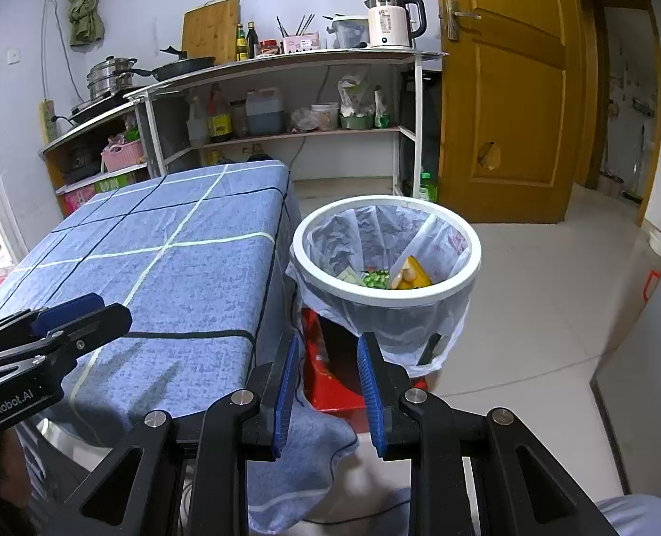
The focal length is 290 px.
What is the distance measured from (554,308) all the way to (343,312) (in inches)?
33.41

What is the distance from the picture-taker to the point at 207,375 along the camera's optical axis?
17.8 cm

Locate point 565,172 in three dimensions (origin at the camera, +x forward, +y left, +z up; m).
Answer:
(1.039, -1.185, 0.483)

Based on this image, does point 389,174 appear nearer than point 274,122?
No

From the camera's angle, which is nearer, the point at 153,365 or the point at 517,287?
the point at 153,365

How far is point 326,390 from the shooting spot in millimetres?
479

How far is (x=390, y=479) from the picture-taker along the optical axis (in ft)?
1.45

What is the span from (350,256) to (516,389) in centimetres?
51.7

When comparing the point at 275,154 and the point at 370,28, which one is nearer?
the point at 370,28

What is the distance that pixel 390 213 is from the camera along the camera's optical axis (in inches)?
18.13

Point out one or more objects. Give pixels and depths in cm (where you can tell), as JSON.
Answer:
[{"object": "pale packet", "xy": [350, 276]}, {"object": "yellow wrapper", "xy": [415, 276], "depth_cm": 41.2}, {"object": "floor", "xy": [538, 311], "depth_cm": 74.1}]

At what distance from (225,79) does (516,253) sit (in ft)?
4.77

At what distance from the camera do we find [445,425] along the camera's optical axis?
0.06m

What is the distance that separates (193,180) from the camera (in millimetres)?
576

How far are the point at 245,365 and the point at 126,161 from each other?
117.8 cm

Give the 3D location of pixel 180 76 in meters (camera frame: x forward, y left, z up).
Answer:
(0.738, 0.513, 0.662)

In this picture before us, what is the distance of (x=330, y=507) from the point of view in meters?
0.40

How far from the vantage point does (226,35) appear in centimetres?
95.2
